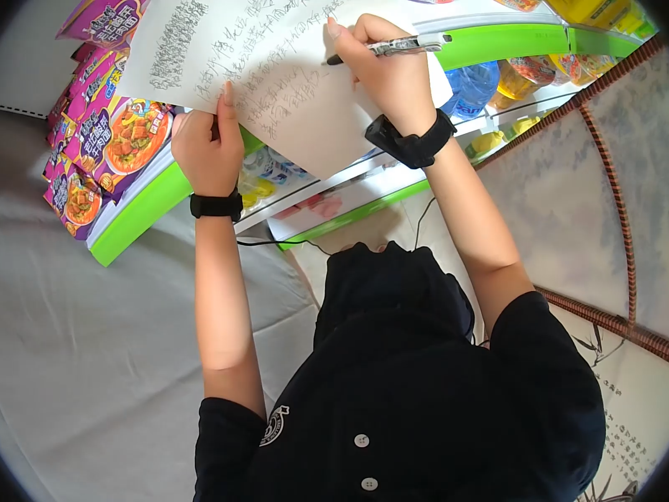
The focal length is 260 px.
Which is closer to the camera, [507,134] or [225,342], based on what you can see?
[225,342]

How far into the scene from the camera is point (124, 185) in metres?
0.25

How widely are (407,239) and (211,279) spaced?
1166 mm

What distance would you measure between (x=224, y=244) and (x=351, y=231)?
3.704ft

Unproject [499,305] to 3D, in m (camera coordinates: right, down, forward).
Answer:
(0.186, 0.062, 0.241)

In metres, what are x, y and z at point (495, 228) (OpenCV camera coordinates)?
(0.184, -0.025, 0.250)

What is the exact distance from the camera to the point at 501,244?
0.25m

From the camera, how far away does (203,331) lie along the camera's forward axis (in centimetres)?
27.4

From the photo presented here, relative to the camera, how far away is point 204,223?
0.25 m

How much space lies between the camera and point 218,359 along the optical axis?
273mm

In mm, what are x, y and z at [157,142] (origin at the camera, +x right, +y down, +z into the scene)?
(-204, -125, 225)

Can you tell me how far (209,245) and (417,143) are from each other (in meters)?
0.24

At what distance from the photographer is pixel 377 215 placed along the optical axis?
131.9cm

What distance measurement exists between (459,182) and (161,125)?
0.32 m

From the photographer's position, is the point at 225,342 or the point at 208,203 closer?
the point at 208,203

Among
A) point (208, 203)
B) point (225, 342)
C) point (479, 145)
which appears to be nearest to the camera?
point (208, 203)

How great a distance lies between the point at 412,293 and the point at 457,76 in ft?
1.44

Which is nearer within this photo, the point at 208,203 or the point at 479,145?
the point at 208,203

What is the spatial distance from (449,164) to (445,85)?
0.378 ft

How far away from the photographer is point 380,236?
4.385 feet

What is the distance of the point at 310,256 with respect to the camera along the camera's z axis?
140.0cm

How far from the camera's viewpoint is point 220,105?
19.2cm

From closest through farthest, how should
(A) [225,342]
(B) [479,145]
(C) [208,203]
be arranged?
1. (C) [208,203]
2. (A) [225,342]
3. (B) [479,145]
